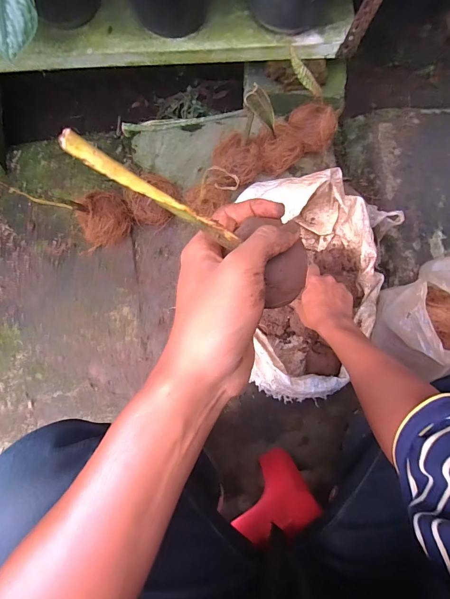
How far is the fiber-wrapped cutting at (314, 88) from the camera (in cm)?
64.6
